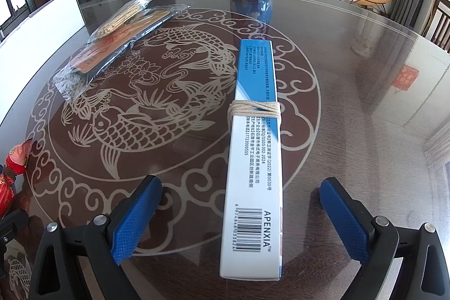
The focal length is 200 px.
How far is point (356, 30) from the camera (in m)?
0.26
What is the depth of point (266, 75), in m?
0.11
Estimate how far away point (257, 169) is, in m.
0.08
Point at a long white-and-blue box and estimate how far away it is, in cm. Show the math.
Pixel: (255, 159)
Endpoints: (228, 159), (281, 160)
Size in pixels = √((281 - 228)² + (160 - 159)²) = 53 px
Physical size ≈ 2.2 cm
Distance = focal length × physical size / size in pixels = 200 × 2.2 / 53 = 8.3 cm
